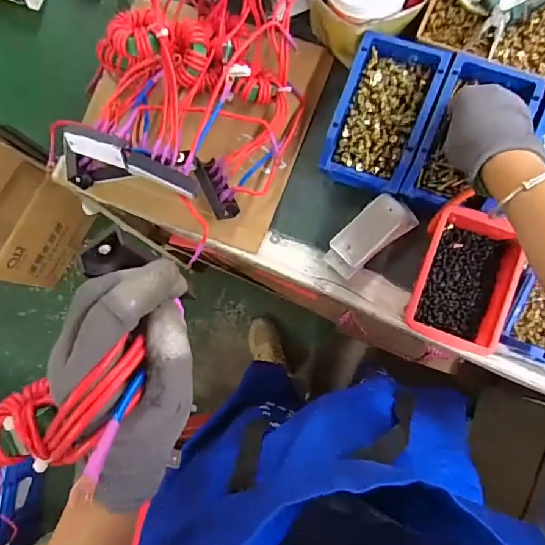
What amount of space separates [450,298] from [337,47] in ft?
1.123

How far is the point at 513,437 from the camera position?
976 mm

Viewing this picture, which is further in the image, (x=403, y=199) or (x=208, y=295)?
(x=208, y=295)

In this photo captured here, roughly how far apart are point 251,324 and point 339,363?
0.271 meters

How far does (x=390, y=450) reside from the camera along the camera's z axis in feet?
1.361

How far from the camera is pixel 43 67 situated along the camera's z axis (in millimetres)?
812

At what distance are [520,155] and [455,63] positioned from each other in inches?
7.31

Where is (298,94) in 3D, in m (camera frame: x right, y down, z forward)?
(0.033, -0.232, 0.605)

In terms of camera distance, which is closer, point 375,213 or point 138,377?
point 138,377

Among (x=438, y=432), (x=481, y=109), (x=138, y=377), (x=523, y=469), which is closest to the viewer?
(x=138, y=377)

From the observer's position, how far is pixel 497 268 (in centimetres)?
54.3

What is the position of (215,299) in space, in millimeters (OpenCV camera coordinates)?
(-171, 83, 1347)

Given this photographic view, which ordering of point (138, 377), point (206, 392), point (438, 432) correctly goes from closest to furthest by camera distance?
point (138, 377), point (438, 432), point (206, 392)

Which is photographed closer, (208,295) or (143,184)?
(143,184)

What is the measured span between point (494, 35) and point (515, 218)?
295 millimetres

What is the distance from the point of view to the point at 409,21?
1.796 ft

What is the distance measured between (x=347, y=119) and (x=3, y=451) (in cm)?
47.7

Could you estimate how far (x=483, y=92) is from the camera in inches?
17.54

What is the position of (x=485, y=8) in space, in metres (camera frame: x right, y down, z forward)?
(0.247, -0.307, 0.553)

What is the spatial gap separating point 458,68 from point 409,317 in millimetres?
283

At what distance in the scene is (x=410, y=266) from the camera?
556 mm

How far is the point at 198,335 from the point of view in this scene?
4.244 ft

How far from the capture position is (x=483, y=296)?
54.2 centimetres
